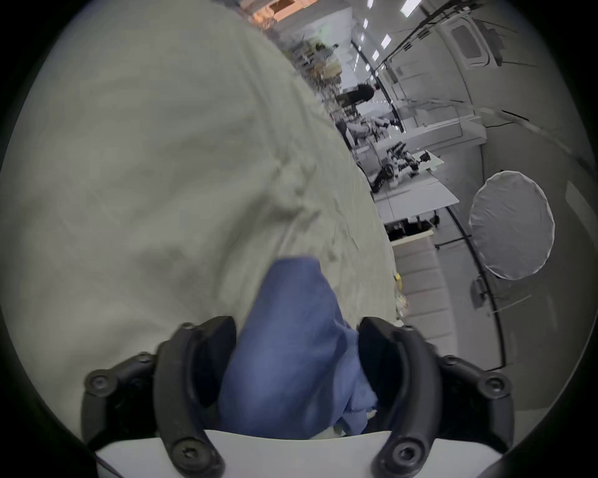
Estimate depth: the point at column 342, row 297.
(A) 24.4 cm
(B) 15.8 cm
(A) 24.4 cm
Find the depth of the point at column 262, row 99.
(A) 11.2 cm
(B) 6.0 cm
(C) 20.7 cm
(C) 20.7 cm
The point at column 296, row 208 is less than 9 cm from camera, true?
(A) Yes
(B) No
(B) No
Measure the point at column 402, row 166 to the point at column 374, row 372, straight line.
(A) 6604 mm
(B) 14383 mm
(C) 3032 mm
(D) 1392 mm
(C) 3032 mm
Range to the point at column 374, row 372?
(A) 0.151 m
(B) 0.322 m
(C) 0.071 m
(C) 0.071 m
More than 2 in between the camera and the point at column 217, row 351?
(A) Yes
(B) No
(A) Yes
